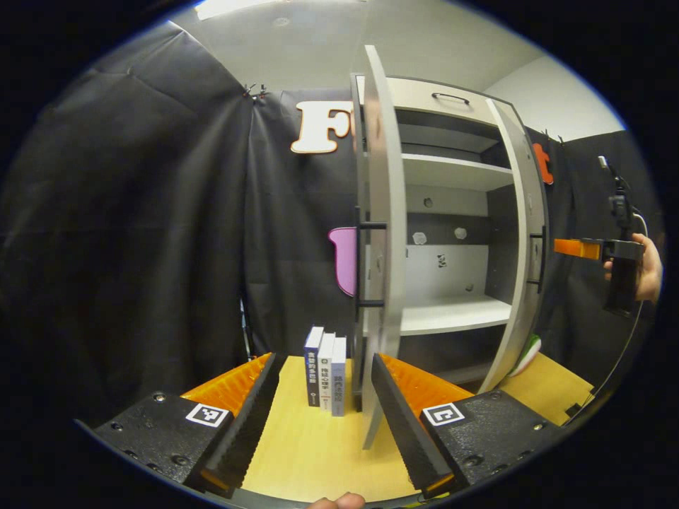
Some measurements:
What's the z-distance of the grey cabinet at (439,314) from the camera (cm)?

About 54.8 cm from the camera.

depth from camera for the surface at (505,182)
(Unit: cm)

It's about 52.6 cm away.

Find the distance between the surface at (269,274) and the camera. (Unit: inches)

Estimated at 32.2 in.

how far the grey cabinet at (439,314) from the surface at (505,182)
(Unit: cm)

The distance is about 49.9 cm.

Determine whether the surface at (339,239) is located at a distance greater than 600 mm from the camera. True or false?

true

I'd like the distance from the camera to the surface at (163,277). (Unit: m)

Looks like 0.407 m.

